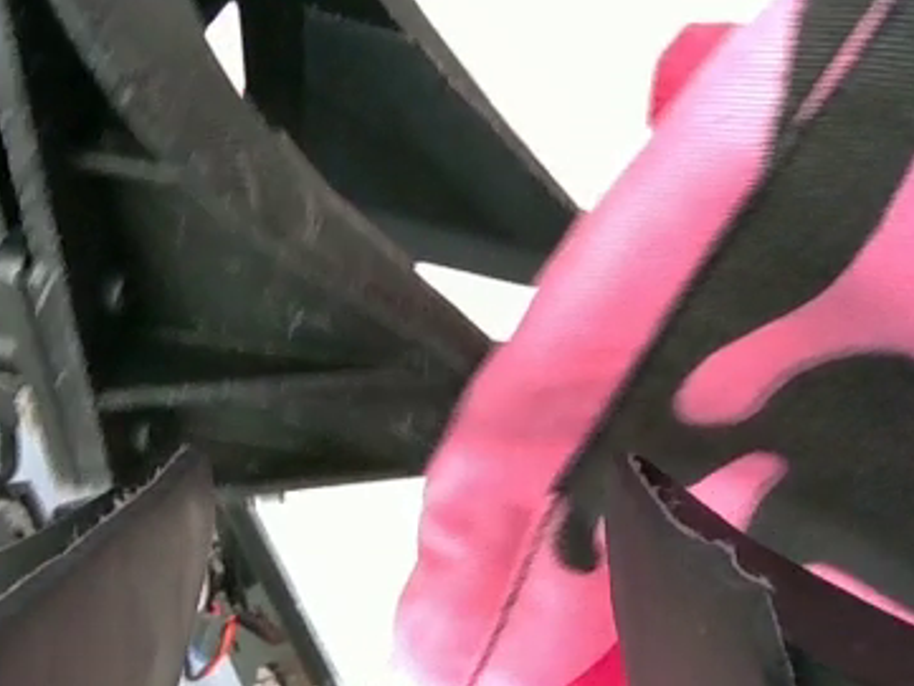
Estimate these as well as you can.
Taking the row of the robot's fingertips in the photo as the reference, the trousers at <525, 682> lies below it.
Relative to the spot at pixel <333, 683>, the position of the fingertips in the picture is higher.
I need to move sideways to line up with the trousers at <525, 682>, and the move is 1.9 centimeters right.
